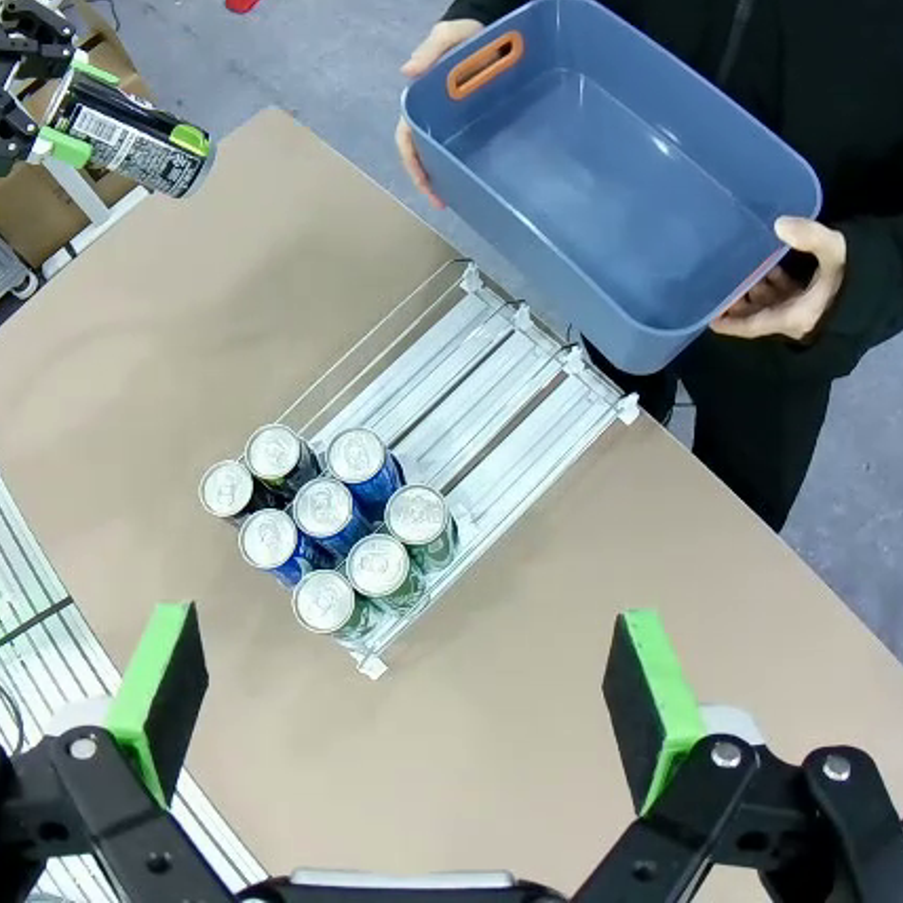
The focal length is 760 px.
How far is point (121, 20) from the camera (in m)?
2.537
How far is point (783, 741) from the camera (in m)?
0.610
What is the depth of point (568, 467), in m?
0.749
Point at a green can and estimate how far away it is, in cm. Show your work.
Position in the image: (420, 517)
Edge pixels: (403, 543), (447, 510)
Apparent span = sqrt((447 - 403)^2 + (543 - 510)^2) = 55 px
Real span: about 4.5 cm
Distance from the camera = focal length * real span / apparent span = 760 * 4.5 / 55 = 62.2 cm
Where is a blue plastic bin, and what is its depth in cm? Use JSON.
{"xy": [631, 190], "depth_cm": 58.5}
